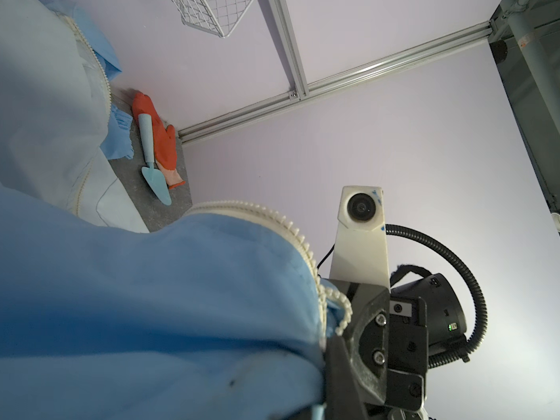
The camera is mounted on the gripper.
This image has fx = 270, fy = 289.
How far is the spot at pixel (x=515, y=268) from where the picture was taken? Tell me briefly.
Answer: It's roughly 0.622 m from the lens.
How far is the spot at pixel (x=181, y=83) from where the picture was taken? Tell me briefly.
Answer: It's roughly 0.670 m from the lens.
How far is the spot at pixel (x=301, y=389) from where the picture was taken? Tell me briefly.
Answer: It's roughly 0.075 m from the lens.
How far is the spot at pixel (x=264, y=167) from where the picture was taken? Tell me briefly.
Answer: It's roughly 0.799 m from the lens.
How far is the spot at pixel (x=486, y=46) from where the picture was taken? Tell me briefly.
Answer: It's roughly 0.670 m from the lens.
